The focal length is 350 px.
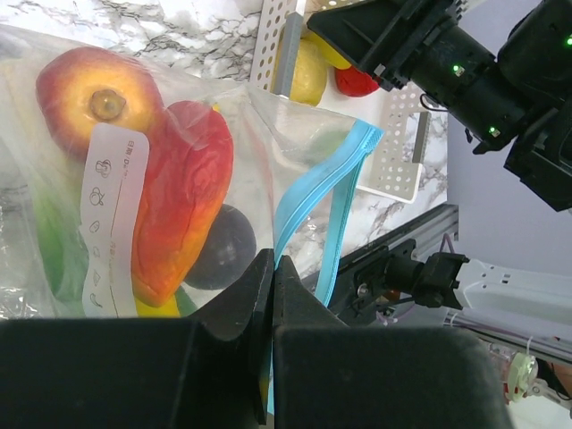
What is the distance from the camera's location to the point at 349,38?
32.0cm

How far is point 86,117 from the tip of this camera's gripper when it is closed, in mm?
171

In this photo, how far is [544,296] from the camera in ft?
1.451

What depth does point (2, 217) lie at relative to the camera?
0.847ft

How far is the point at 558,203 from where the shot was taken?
0.977ft

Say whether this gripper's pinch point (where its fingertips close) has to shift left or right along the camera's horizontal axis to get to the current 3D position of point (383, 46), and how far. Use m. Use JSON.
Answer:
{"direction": "right", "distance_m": 0.089}

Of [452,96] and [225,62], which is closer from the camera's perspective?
[452,96]

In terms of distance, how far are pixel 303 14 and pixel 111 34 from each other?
0.573ft

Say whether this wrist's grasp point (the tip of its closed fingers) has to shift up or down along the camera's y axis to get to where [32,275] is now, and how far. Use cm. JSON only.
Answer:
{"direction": "down", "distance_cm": 2.5}

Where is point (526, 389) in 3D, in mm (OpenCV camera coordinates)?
(603, 431, 876)

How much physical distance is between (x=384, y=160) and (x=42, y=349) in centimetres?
57.5

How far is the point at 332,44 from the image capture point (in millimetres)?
329

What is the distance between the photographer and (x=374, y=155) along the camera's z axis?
580mm

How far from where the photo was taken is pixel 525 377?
86.9 cm

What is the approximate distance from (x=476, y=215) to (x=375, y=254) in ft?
1.156

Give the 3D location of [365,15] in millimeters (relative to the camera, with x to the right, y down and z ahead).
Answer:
(69, -181, 310)

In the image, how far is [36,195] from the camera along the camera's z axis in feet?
0.813

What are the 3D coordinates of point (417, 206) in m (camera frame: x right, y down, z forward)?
(0.267, -0.026, 0.722)

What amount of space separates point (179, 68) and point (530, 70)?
301mm

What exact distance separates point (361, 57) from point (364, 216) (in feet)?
1.039

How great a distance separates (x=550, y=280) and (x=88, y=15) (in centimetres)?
59.0

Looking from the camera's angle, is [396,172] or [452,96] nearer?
[452,96]

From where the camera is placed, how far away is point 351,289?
0.589 metres

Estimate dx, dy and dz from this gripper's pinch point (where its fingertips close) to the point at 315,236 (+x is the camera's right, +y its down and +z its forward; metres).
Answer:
(0.045, 0.007, 0.364)

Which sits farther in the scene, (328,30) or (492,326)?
(492,326)

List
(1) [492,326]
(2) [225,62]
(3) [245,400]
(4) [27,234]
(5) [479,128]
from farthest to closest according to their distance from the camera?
1. (1) [492,326]
2. (2) [225,62]
3. (5) [479,128]
4. (4) [27,234]
5. (3) [245,400]

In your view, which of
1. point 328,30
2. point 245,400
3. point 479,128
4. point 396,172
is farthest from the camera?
point 396,172
